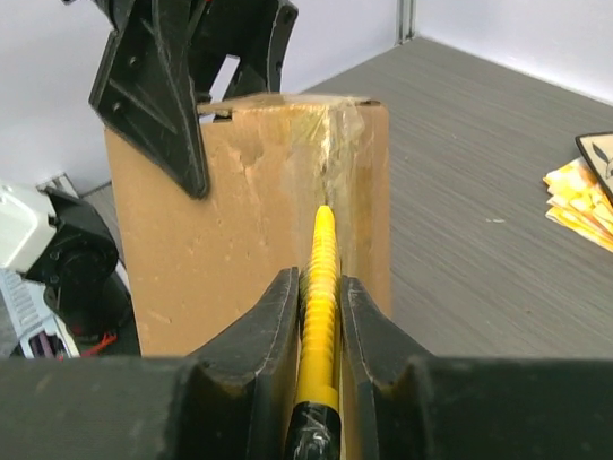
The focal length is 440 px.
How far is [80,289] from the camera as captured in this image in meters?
0.406

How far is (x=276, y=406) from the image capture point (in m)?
0.072

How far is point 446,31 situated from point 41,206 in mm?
803

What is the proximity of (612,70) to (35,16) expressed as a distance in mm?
820

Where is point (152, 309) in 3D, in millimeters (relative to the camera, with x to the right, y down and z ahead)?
(-107, 55, 310)

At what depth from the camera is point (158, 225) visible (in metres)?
0.284

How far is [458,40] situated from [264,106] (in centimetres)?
78.1

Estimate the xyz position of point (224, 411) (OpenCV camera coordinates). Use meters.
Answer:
(-0.009, 0.019, 0.047)

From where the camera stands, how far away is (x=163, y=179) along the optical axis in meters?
0.270

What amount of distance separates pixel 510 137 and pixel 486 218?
0.179 meters

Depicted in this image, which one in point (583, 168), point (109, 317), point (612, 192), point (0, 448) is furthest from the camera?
point (583, 168)

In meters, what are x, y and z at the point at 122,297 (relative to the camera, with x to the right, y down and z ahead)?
(-0.194, 0.072, 0.476)

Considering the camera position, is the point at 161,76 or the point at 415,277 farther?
the point at 415,277

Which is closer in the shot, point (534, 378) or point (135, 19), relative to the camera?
point (534, 378)

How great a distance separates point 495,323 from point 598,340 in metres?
0.093

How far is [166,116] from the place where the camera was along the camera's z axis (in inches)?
9.82

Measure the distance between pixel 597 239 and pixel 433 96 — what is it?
36.3 cm

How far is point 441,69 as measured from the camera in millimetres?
795

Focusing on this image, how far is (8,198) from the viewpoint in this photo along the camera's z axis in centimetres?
35.5

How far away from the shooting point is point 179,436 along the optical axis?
3.6 cm

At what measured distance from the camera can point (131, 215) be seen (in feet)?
0.967

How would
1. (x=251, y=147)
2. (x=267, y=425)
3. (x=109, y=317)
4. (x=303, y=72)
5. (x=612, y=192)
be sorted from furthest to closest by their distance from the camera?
(x=303, y=72) → (x=612, y=192) → (x=109, y=317) → (x=251, y=147) → (x=267, y=425)

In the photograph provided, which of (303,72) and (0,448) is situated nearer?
(0,448)
